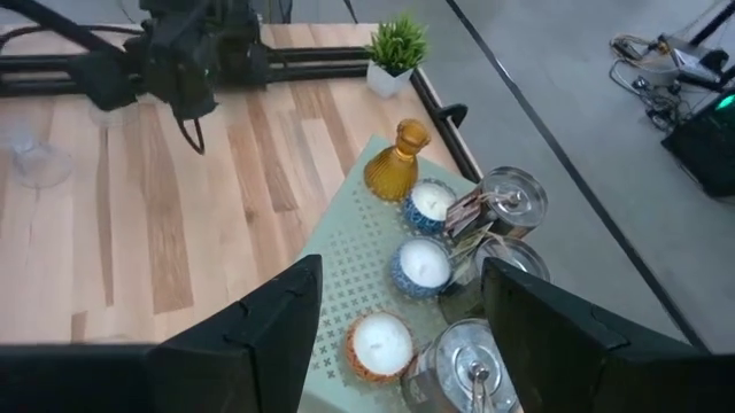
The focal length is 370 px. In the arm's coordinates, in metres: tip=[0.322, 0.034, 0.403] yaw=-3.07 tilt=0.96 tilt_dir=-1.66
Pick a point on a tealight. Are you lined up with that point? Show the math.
Tealight: at (379, 343)
Going straight down, the gripper lands at: (313, 392)
Offset right in the picture ≈ 0.053 m
Offset up in the picture ≈ 0.037 m
Picture right, in the arm's axes = (cos(yaw), sin(yaw)) = (cos(-3.07), sin(-3.07)) = (-0.997, -0.072)
Picture up, in the arm's axes = (-sin(yaw), cos(yaw)) = (0.072, -0.997)
Move = offset right × picture right + offset up × picture up = 0.053 × (-0.997, -0.072) + 0.037 × (0.072, -0.997) = (-0.050, -0.041) m
New position = tip + move = (0.322, 0.034) + (-0.050, -0.041) = (0.272, -0.007) m
Length of the move = √((-0.050)² + (-0.041)²) = 0.065 m
Lined up (within 0.02 m)? 0.065 ≥ 0.02, so no
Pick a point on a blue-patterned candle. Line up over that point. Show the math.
Blue-patterned candle: at (430, 200)
Going straight down, the gripper lands at: (313, 392)
Offset right in the picture ≈ 0.113 m
Offset up in the picture ≈ 0.198 m
Picture right, in the arm's axes = (cos(yaw), sin(yaw)) = (cos(-3.07), sin(-3.07)) = (-0.997, -0.072)
Picture up, in the arm's axes = (-sin(yaw), cos(yaw)) = (0.072, -0.997)
Move = offset right × picture right + offset up × picture up = 0.113 × (-0.997, -0.072) + 0.198 × (0.072, -0.997) = (-0.098, -0.206) m
New position = tip + move = (0.322, 0.034) + (-0.098, -0.206) = (0.224, -0.172) m
Length of the move = √((-0.098)² + (-0.206)²) = 0.228 m
Lined up before moving (within 0.02 m)? 0.228 ≥ 0.02, so no
